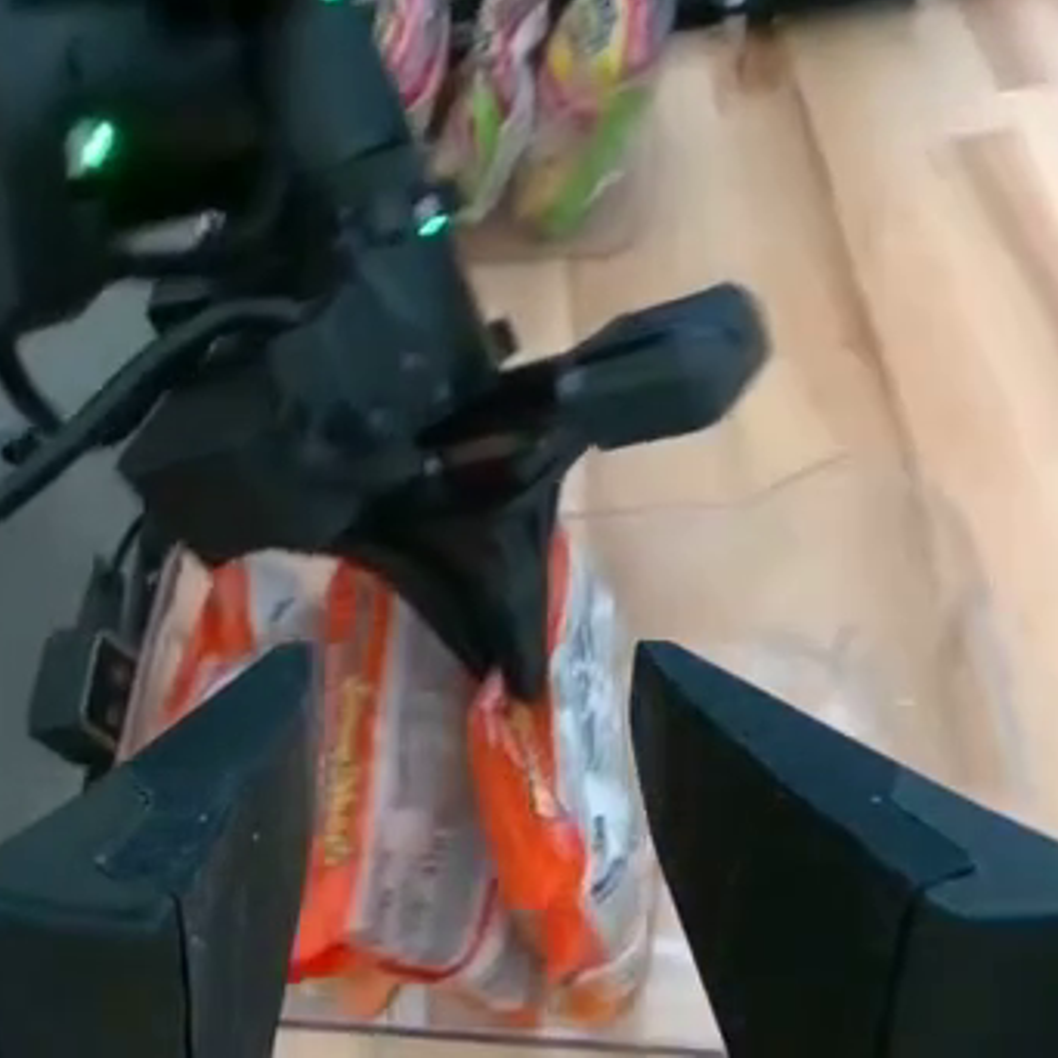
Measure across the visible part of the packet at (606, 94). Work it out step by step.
Actual span ≈ 5.8 cm
Opposite edges: (535, 75), (649, 106)
Span in pixels = √((649 − 535)² + (106 − 75)²) = 118 px
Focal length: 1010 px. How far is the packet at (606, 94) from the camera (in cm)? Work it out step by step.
Depth = focal length × actual span / span in pixels = 1010 × 5.8 / 118 = 49.6 cm
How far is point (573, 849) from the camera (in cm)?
27.4
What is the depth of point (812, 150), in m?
0.53
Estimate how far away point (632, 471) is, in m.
0.45
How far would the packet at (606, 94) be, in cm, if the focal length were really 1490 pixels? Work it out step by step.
Depth = focal length × actual span / span in pixels = 1490 × 5.8 / 118 = 73.2 cm
